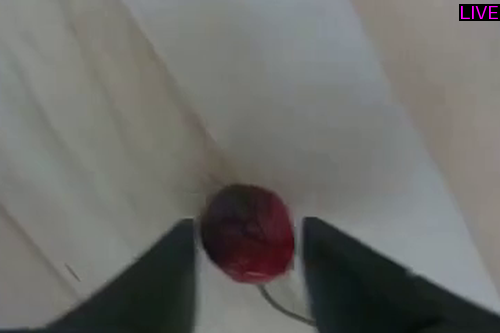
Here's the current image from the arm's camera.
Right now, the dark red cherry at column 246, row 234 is 1.0 centimetres from the gripper tips.
